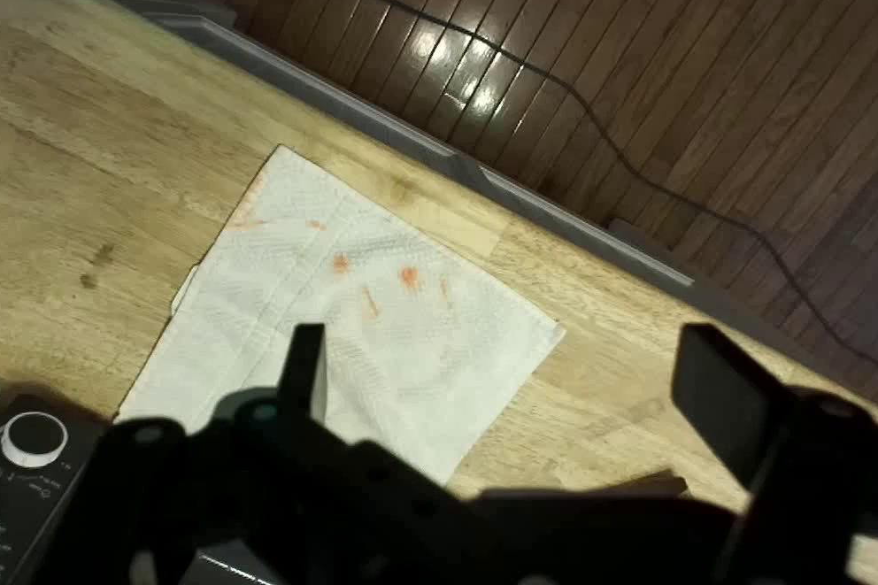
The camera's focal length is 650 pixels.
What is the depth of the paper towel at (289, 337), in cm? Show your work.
True size ≈ 27.8 cm
Edges: (192, 276), (468, 450)
Size in pixels = √((468 - 192)² + (450 - 276)²) = 326 px
Distance from the camera = focal length × true size / size in pixels = 650 × 27.8 / 326 = 55.4 cm
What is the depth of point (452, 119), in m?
1.369
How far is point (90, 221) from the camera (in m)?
0.494
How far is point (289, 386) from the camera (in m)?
0.128
